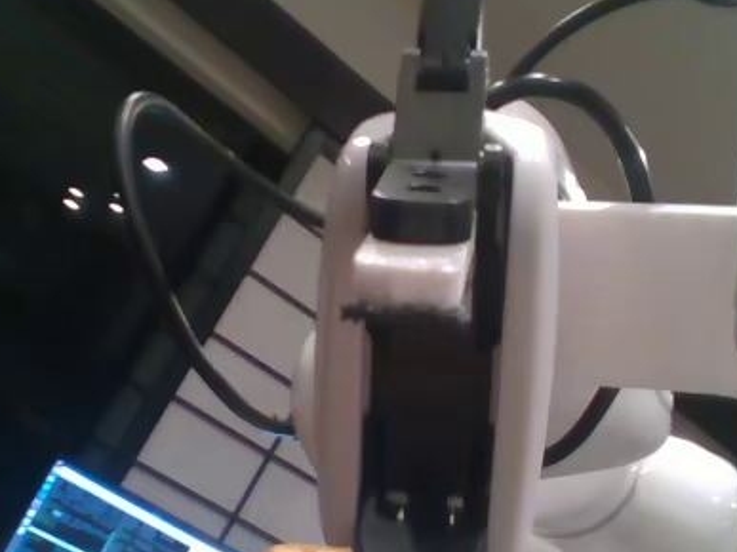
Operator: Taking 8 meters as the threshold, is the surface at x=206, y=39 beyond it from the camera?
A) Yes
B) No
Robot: B)
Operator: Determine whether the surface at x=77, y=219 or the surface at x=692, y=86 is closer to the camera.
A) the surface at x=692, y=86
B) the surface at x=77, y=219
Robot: A)
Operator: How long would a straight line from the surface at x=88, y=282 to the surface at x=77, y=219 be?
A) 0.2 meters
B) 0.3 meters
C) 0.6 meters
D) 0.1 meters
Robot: A)
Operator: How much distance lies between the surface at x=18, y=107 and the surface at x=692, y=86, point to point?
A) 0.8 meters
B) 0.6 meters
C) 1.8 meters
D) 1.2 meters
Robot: C)
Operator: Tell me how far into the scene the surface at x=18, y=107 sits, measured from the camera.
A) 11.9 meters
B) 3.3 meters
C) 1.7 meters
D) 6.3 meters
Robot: B)
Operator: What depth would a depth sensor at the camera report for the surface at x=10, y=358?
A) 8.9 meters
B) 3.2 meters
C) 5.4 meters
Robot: B)
